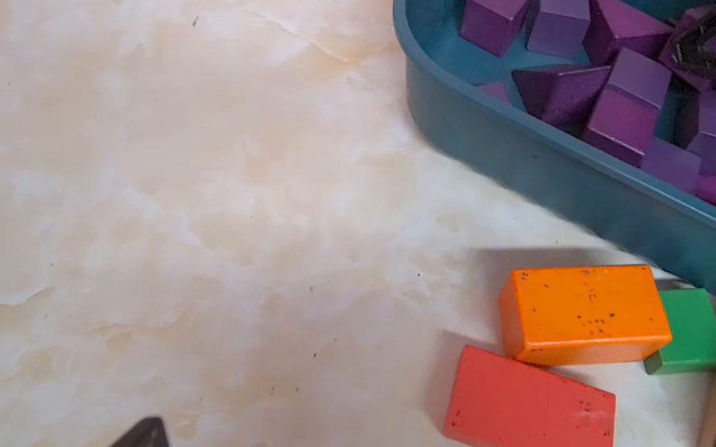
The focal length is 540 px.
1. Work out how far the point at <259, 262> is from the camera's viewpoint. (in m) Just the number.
0.245
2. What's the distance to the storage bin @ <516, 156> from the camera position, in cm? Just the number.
22.5
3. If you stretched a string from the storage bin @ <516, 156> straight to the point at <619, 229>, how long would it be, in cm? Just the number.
5.5
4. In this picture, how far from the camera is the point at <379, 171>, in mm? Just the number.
264
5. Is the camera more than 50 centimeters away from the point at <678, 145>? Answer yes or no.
No.
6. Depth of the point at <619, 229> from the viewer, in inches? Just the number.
8.9
